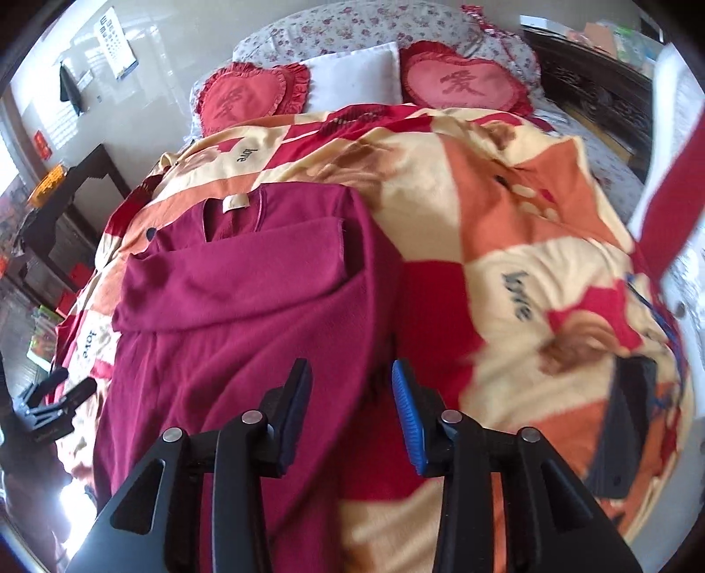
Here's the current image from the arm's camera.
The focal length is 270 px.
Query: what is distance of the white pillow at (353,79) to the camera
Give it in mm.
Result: 597
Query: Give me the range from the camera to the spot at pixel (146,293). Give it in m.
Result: 0.308
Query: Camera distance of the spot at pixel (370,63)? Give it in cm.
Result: 58.3
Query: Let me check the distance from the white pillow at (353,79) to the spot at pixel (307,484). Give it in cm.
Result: 87.5
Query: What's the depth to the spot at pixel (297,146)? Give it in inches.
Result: 15.5
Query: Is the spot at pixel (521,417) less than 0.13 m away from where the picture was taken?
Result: No
